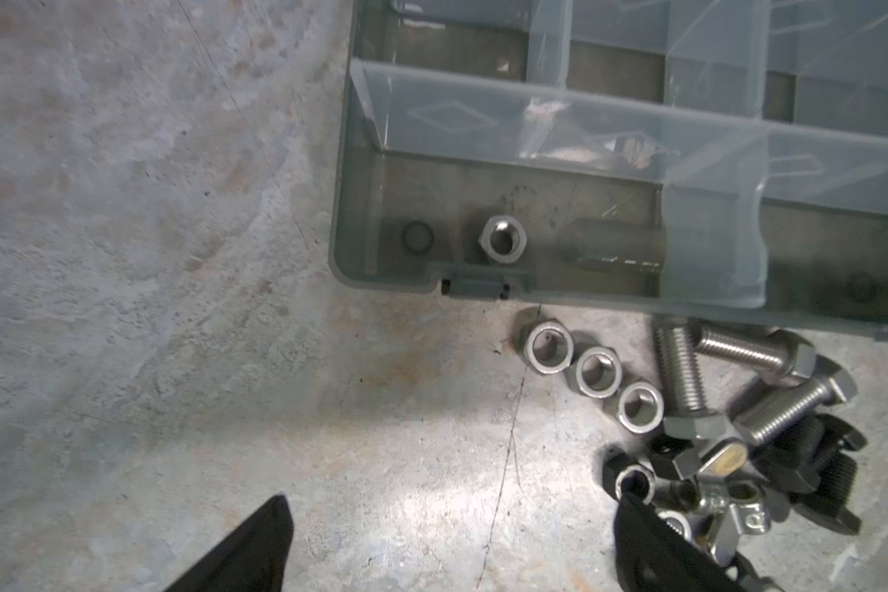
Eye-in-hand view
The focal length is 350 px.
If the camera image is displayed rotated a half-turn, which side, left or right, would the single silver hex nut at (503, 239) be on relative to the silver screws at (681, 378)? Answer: Right
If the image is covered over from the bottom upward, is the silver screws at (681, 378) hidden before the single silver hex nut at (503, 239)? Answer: Yes
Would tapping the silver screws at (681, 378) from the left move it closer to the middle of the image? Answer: No
